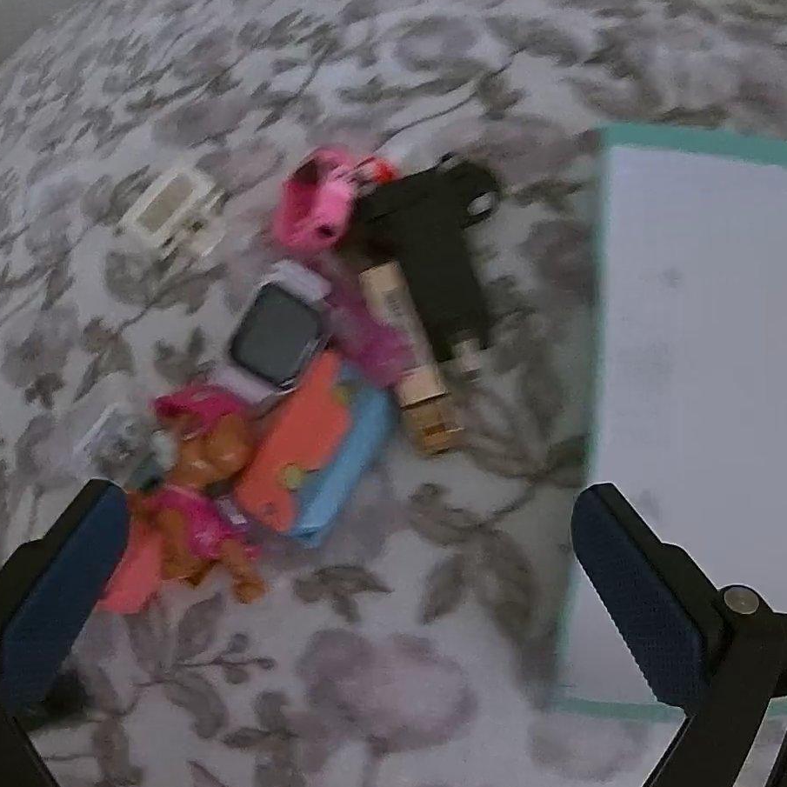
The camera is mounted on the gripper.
Q: For a 5.9 cm opening, is the smartwatch at (281, 332) narrow enough?
A: yes
Q: I'd like the real length of the smartwatch at (281, 332), please. Answer in a sentence.
A: End to end, the smartwatch at (281, 332) spans about 5.7 cm.
Q: Estimate the distance between the camera and the smartwatch at (281, 332). Answer in a sentence.
A: The smartwatch at (281, 332) is at a depth of 20.3 cm.
